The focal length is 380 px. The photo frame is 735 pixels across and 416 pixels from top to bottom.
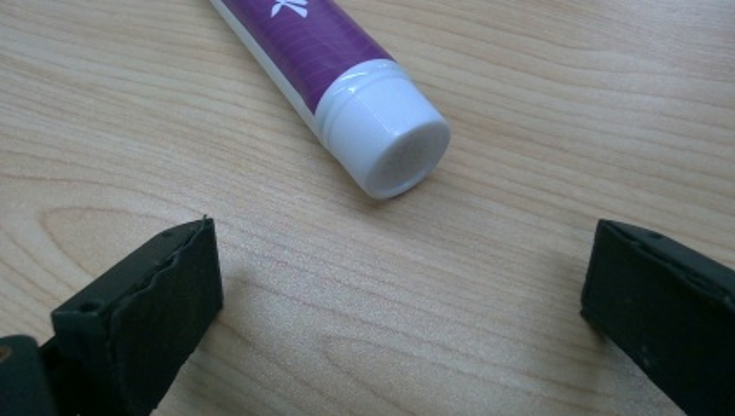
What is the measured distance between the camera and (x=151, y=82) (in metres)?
0.132

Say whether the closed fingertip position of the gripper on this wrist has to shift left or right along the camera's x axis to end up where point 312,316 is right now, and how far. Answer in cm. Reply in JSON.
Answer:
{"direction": "left", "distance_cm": 2.2}

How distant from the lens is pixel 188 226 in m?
0.077

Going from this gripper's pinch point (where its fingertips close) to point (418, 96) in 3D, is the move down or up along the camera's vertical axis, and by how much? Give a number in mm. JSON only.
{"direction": "up", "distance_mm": 34}

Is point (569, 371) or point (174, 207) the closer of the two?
point (569, 371)

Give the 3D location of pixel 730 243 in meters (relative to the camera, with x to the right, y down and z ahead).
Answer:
(0.100, 0.010, 0.103)

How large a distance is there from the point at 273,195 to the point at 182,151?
0.112 ft

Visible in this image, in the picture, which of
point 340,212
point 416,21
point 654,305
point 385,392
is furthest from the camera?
point 416,21

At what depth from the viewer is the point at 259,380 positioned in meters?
0.089

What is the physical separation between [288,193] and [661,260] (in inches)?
3.48

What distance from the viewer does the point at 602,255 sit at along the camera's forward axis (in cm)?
7.7

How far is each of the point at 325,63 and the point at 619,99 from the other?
0.332 feet

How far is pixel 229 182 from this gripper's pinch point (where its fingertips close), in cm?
5.2

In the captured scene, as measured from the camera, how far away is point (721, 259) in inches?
3.99

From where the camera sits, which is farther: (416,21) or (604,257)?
(416,21)

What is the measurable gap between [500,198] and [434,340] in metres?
0.045

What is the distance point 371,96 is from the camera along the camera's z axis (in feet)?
0.297

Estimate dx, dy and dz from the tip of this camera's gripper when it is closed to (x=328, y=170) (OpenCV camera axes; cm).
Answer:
(-2.0, -1.8, 0.2)

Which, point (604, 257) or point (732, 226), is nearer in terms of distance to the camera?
point (604, 257)

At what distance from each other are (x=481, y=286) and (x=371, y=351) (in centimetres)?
3.3

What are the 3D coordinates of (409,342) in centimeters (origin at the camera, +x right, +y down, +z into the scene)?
(1.1, 3.3, 9.2)

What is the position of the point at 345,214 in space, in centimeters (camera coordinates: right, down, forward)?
(-0.6, 0.2, 10.8)

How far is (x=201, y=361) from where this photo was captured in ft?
0.297

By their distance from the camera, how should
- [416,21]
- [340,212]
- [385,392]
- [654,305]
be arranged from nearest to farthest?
1. [654,305]
2. [385,392]
3. [340,212]
4. [416,21]

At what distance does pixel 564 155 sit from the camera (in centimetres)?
11.7

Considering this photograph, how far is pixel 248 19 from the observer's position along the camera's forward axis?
115 millimetres

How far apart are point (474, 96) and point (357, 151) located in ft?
0.192
